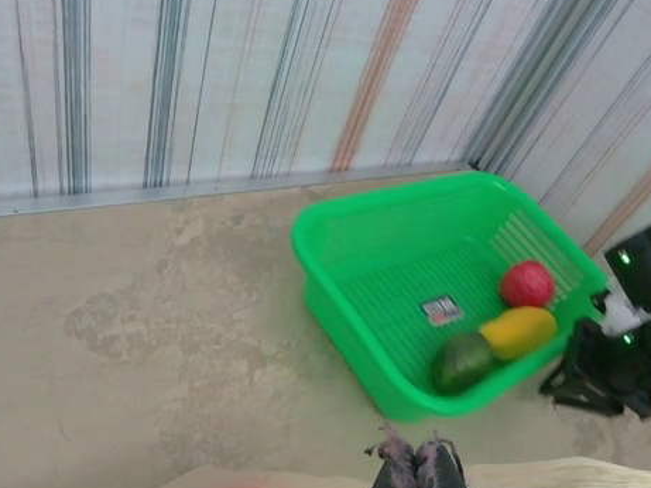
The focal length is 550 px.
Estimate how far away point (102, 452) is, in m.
0.43
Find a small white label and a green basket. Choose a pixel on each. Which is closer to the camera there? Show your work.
Small white label: at (442, 310), depth: about 68.4 cm
Green basket: at (365, 354), depth: about 50.7 cm
Comparison: 50.7 < 68.4
Closer: green basket
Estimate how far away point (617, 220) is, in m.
0.84
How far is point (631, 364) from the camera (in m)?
0.49
